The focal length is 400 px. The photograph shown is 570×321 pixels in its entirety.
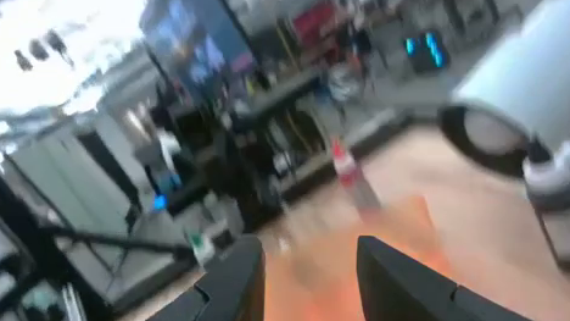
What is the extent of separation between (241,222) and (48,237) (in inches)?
14.24

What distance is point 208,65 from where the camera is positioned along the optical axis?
145.1cm

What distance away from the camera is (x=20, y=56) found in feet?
13.501

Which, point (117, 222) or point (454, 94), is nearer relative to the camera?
point (454, 94)

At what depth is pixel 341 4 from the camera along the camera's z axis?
4.814 meters

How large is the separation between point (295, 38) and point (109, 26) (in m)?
2.088

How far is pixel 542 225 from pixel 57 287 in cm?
78.2

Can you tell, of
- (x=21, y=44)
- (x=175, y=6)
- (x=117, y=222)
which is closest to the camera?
(x=175, y=6)

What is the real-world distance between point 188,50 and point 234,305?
1.547 m

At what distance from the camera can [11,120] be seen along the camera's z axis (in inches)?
165.36

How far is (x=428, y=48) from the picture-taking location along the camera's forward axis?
4.638 metres

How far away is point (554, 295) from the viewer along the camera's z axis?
0.305 m

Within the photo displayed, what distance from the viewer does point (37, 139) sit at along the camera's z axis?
4292 mm

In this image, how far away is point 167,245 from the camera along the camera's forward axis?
75.4 cm

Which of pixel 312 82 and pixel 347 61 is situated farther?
pixel 347 61

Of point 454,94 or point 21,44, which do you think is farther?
point 21,44

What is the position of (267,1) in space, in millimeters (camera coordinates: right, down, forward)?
(-210, -1810, 4639)

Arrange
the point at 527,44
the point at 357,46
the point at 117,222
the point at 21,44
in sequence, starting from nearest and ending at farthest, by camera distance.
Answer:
the point at 527,44, the point at 21,44, the point at 117,222, the point at 357,46

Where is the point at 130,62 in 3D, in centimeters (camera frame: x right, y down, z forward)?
(-171.3, -107.5, 439.1)

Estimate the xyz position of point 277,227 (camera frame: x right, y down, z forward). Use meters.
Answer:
(-0.016, 0.126, 0.733)

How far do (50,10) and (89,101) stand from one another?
0.977m

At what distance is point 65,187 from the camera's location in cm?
444.4

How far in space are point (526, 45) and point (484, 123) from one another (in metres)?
0.075
